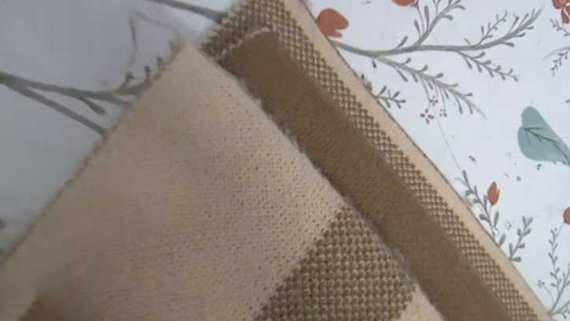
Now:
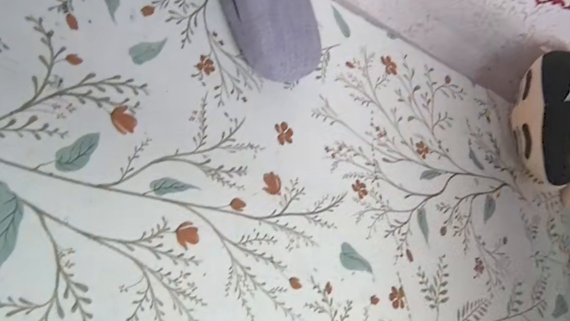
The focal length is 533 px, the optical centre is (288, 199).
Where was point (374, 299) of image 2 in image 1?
out of view
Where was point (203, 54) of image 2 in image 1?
out of view
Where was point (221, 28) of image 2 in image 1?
out of view
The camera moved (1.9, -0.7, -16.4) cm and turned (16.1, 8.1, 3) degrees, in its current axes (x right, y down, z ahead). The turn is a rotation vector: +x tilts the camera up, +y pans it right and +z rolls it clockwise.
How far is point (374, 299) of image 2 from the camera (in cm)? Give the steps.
In image 1: out of view, so can't triangulate
Depth by eye ≈ 36.8 cm
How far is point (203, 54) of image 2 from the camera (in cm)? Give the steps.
In image 1: out of view, so can't triangulate
Depth by eye ≈ 35.1 cm
